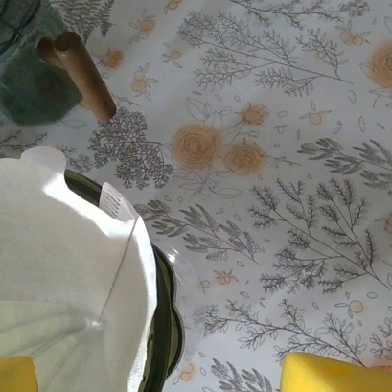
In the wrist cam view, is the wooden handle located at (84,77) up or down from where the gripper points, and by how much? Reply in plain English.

Jog 5.8cm up.

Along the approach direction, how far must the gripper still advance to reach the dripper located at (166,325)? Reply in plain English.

1.4cm.

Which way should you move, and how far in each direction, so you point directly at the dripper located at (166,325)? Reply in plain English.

0.2cm right and 0.4cm up, then it's aligned.

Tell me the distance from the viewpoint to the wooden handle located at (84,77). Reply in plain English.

Around 26.3cm.

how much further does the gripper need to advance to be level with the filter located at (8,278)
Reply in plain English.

Around 6.0cm forward.

